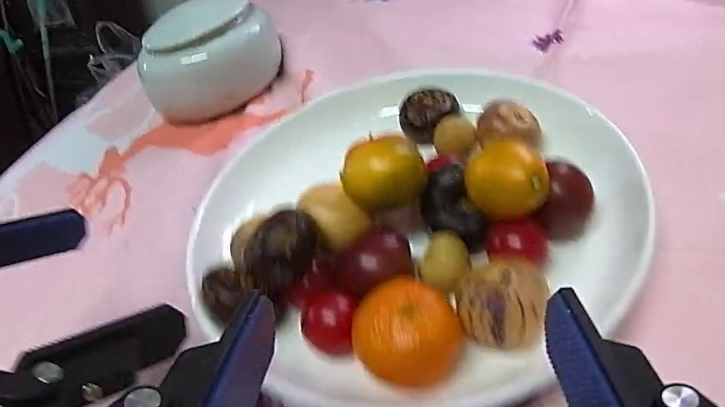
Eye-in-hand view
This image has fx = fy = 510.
how wide the orange at <407, 336> is, in inches? Round it.
2
Measure the orange at <407, 336> to the red tomato at <328, 314>, straight line. In inches, please. Round it.
2
Work out how far the red tomato at <328, 314> is from the camera's viewpoint. In inches, please. Round it.
9
Pick the nearer of the white plate at <301, 152> and the orange at <407, 336>.
orange
